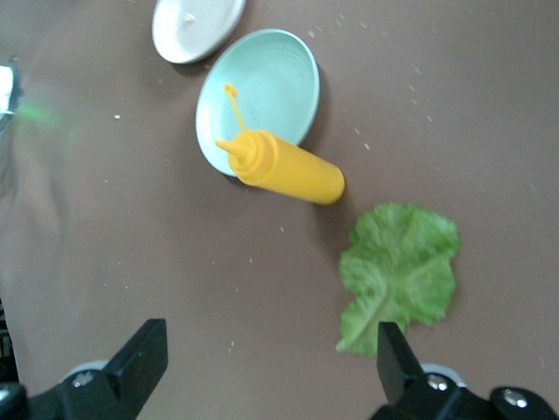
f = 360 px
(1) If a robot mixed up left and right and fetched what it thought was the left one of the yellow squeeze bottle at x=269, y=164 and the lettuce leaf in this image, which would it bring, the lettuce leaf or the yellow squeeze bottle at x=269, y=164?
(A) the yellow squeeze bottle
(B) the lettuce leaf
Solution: (B) the lettuce leaf
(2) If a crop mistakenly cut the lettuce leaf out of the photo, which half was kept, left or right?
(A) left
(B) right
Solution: (A) left
